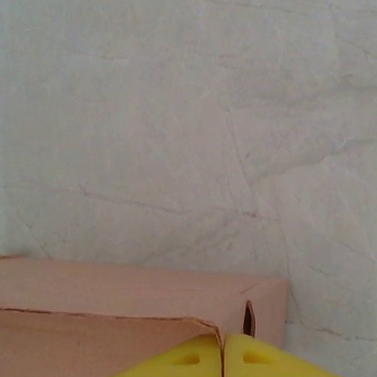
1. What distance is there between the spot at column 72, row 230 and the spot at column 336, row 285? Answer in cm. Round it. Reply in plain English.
The distance separating the spot at column 72, row 230 and the spot at column 336, row 285 is roughly 14 centimeters.
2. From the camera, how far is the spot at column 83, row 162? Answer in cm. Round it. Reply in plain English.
Along the camera's viewing axis, the spot at column 83, row 162 is 25 centimeters out.
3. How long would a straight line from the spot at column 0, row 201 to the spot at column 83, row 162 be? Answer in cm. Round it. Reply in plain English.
The segment joining the spot at column 0, row 201 and the spot at column 83, row 162 has a length of 6 centimeters.
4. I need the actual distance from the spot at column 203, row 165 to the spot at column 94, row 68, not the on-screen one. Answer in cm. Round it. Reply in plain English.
The spot at column 94, row 68 lies at a distance from the spot at column 203, row 165 of about 9 centimeters.
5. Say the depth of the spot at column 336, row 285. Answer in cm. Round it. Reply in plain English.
The range from the camera to the spot at column 336, row 285 is 21 centimeters.
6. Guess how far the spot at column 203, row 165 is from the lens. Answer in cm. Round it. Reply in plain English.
Seen from the camera, the spot at column 203, row 165 lies at a depth of 23 centimeters.
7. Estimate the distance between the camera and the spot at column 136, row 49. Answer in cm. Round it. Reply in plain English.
The depth of the spot at column 136, row 49 is 26 centimeters.
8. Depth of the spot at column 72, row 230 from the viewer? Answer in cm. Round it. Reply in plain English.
From the viewpoint of this photo, the spot at column 72, row 230 is 25 centimeters away.
